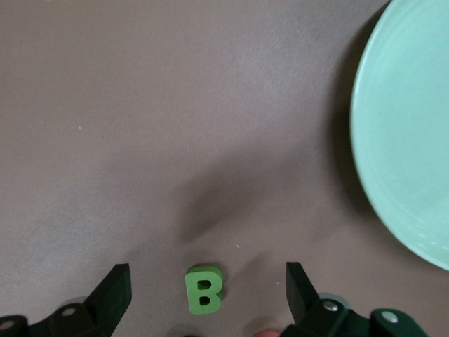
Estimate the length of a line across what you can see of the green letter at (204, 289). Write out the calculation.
Physical size: about 2.4 cm
Opposite edges: (187, 291), (221, 289)
Size in the image = sqrt((221 - 187)^2 + (291 - 289)^2) = 34 px
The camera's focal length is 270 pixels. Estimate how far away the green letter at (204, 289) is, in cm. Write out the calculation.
Depth = focal length * physical size / size in the image = 270 * 2.4 / 34 = 19.1 cm
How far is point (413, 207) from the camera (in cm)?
17.8
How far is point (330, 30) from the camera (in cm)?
17.1
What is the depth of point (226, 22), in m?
0.171
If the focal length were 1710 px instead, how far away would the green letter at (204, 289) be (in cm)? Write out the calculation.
Depth = focal length * physical size / size in the image = 1710 * 2.4 / 34 = 120.7 cm
